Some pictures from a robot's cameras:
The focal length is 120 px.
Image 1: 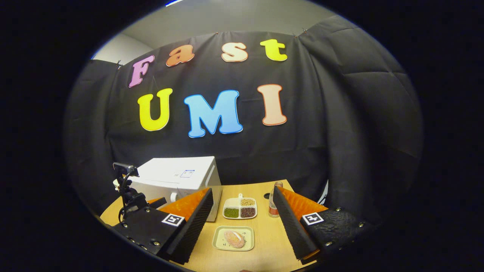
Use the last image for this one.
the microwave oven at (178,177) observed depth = 38 cm
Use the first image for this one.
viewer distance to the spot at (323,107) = 60 cm
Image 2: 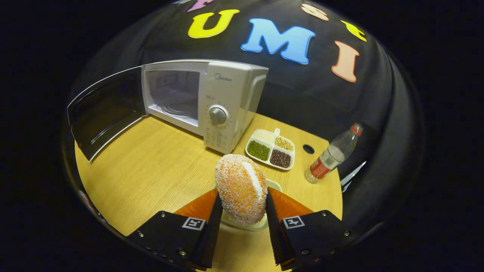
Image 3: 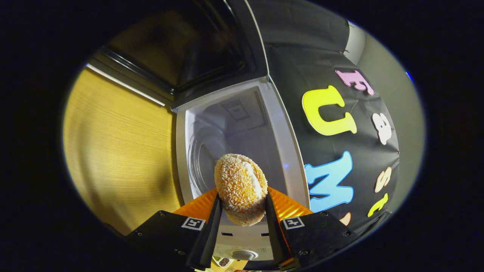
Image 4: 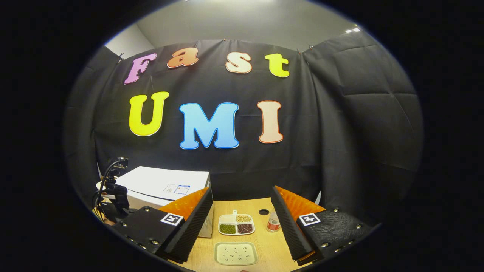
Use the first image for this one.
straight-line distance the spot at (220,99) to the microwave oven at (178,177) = 54 cm
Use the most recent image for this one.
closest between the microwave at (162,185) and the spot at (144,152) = the microwave at (162,185)
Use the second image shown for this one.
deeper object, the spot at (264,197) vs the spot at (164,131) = the spot at (164,131)
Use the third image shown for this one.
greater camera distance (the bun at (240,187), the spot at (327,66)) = the spot at (327,66)
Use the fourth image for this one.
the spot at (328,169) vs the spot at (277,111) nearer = the spot at (328,169)
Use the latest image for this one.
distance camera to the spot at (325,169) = 56 cm
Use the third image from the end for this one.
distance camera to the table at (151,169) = 23 cm
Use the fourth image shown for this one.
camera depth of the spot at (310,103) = 71 cm
